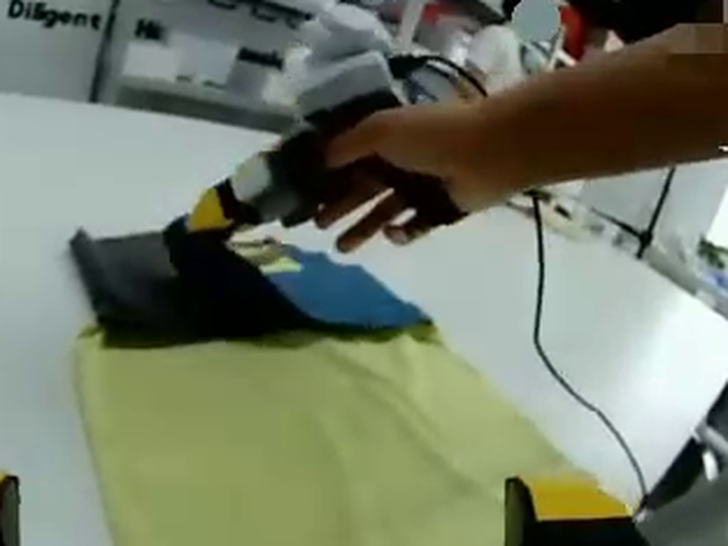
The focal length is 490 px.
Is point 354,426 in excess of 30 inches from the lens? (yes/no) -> No.
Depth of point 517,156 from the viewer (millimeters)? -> 260 millimeters.
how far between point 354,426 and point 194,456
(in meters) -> 0.121 meters.
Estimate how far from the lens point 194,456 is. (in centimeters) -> 25.5 centimeters.
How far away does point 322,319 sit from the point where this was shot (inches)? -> 17.4 inches.
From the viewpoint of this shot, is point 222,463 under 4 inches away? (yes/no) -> No.
